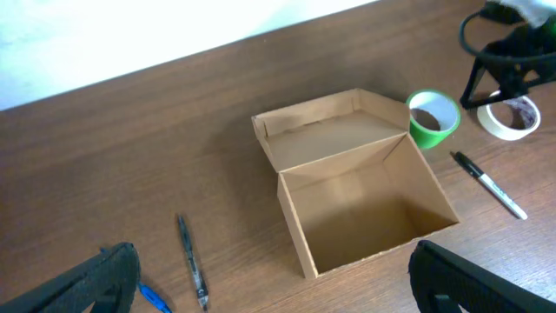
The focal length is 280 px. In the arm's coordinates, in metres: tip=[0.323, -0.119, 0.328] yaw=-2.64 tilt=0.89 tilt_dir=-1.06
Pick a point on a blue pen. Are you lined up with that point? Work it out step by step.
Blue pen: at (153, 298)
Spot straight below the gripper: (277, 280)
Gap right in the picture ~ -0.171 m
Gap up in the picture ~ -0.026 m
Picture right, in the arm's axes = (cos(yaw), sin(yaw)) = (cos(-2.64), sin(-2.64)) = (-0.877, -0.481)
Picture up, in the arm's axes = (-sin(yaw), cos(yaw)) = (0.481, -0.877)
Move = gap right * picture right + gap up * picture up = -0.171 * (-0.877, -0.481) + (-0.026) * (0.481, -0.877) = (0.137, 0.105) m
Goal = tip + move = (0.323, -0.119) + (0.137, 0.105) = (0.460, -0.014) m
Length of the move = sqrt(0.137**2 + 0.105**2) = 0.173 m
Lined up (within 0.02 m)? 0.173 >= 0.02, so no
